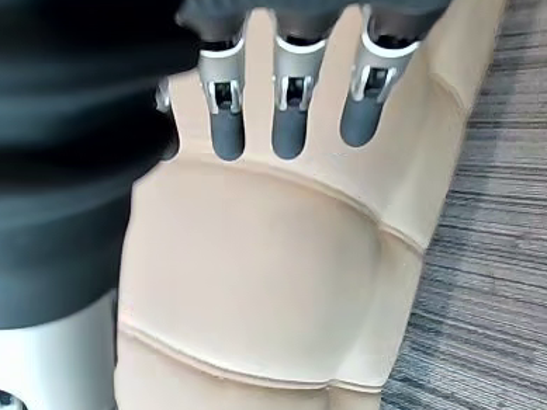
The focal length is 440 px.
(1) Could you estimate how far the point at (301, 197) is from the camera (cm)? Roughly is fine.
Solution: 42 centimeters
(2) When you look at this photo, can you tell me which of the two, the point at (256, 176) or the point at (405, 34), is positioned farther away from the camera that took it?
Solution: The point at (256, 176)
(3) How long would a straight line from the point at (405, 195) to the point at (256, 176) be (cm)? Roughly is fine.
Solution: 22 centimeters
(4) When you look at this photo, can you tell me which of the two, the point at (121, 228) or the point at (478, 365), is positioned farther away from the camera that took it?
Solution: The point at (478, 365)
